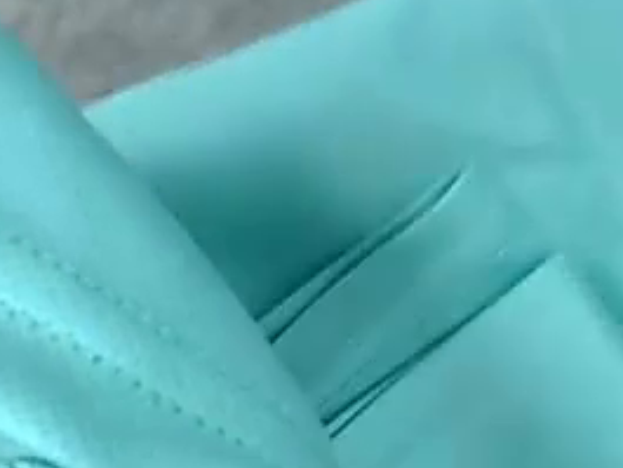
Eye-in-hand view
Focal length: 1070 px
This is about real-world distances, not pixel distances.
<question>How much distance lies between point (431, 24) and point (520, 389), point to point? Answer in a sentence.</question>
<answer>From point (431, 24) to point (520, 389) it is 75 millimeters.</answer>
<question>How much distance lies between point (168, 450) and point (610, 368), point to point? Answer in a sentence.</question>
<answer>From point (168, 450) to point (610, 368) it is 128 millimeters.</answer>
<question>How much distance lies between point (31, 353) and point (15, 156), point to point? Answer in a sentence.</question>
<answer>From point (31, 353) to point (15, 156) it is 21 millimeters.</answer>
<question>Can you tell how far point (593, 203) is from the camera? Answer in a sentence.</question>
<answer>The z-distance from the camera to point (593, 203) is 216 millimeters.</answer>
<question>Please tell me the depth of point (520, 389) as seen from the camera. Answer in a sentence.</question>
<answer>The camera sees point (520, 389) at a depth of 218 millimeters.</answer>
